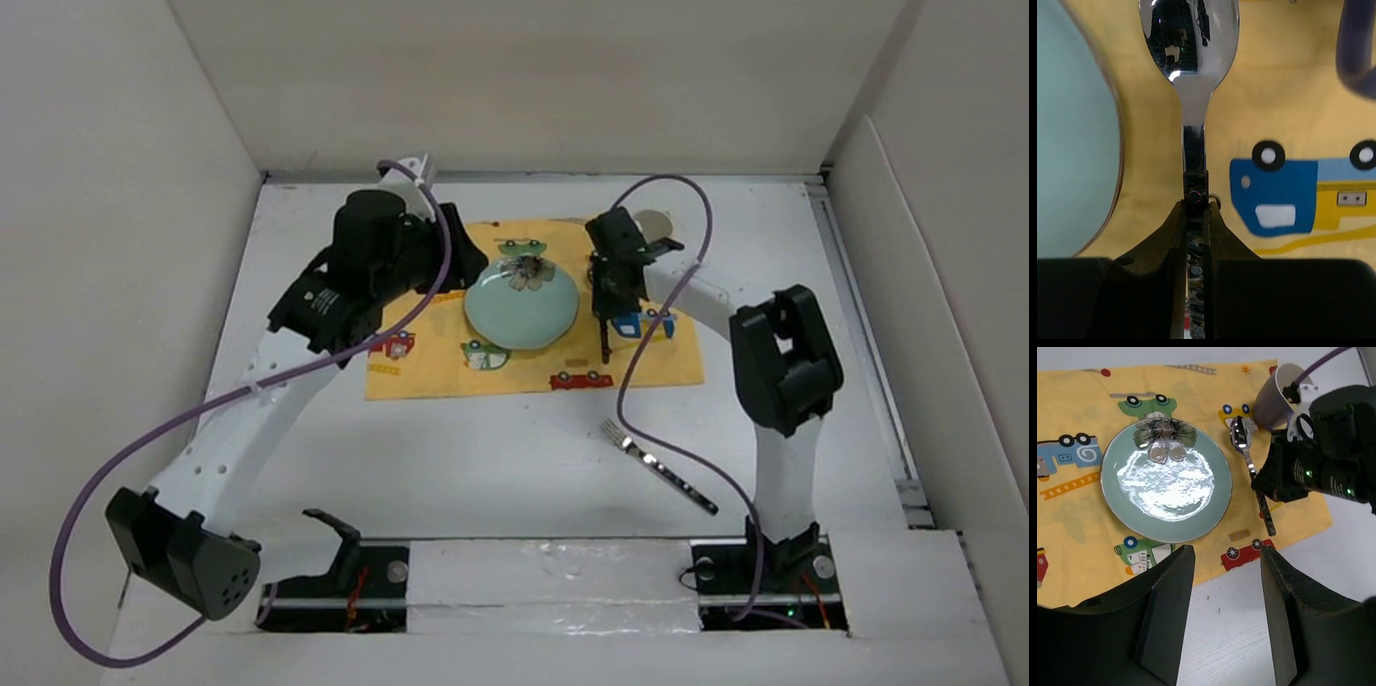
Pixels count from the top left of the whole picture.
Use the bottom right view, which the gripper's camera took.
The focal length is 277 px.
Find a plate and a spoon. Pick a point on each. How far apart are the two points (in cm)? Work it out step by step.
Plate: at (1165, 481), depth ≈ 42.7 cm
Spoon: at (1244, 442), depth ≈ 47.4 cm
Gap across the image ≈ 14.3 cm
Depth gap = 47.4 - 42.7 = 4.7 cm
Distance = √(gap across the image² + depth gap²) = √(14.3² + 4.7²) = 15.1 cm
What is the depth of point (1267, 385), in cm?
46.0
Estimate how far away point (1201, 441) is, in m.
0.459
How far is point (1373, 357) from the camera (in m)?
0.738
